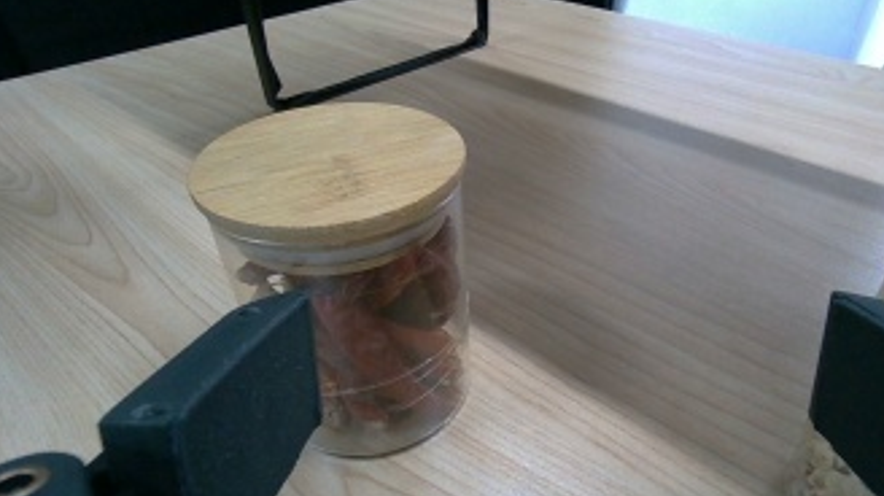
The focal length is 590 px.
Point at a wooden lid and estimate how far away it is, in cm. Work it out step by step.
Position in the image: (330, 173)
Opposite edges: (190, 175), (459, 175)
Apparent span = 459 - 190 = 269 px
Physical span ~ 6.4 cm
Distance = focal length * physical span / apparent span = 590 * 6.4 / 269 = 14.0 cm
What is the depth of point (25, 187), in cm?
30.0
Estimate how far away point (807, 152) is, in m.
0.341
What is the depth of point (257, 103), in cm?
38.8
